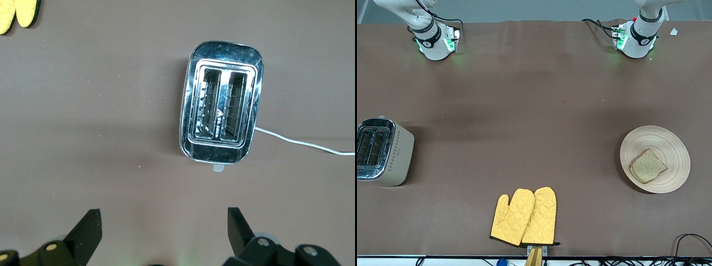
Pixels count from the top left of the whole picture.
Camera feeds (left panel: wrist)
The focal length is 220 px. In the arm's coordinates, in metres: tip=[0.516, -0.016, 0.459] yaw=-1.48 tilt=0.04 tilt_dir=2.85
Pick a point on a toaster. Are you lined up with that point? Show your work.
Toaster: pixel (222, 111)
Spot straight below the gripper: (175, 130)
Error right in the image ≈ 0.097 m
Error up in the image ≈ 0.062 m
Image right, in the arm's axes = (cos(yaw), sin(yaw)) = (cos(-1.48), sin(-1.48)) = (0.091, -0.996)
Image up, in the arm's axes = (-sin(yaw), cos(yaw)) = (0.996, 0.091)
Move = error right × image right + error up × image up = 0.097 × (0.091, -0.996) + 0.062 × (0.996, 0.091) = (0.071, -0.091) m
New position = tip + move = (0.516, -0.016) + (0.071, -0.091) = (0.587, -0.107) m
Distance to move = √(0.071² + (-0.091)²) = 0.115 m
Lined up (within 0.02 m)? 0.115 ≥ 0.02, so no
